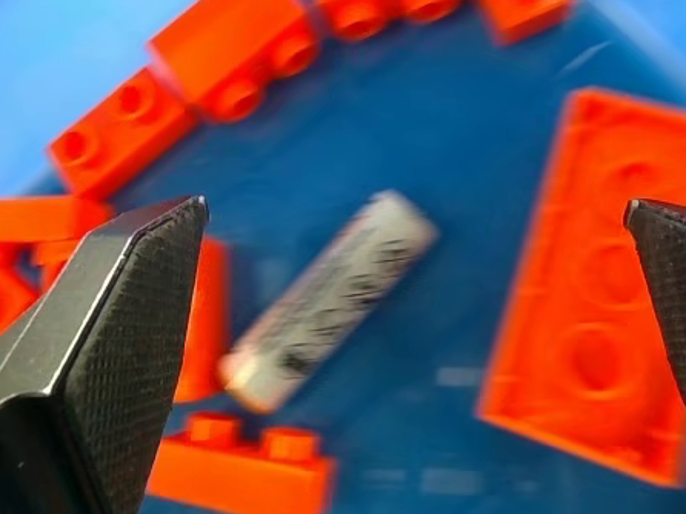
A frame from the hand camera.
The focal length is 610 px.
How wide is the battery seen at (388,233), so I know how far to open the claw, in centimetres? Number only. 1.5
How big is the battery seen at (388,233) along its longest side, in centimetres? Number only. 5.5
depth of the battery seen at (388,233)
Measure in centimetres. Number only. 12.6
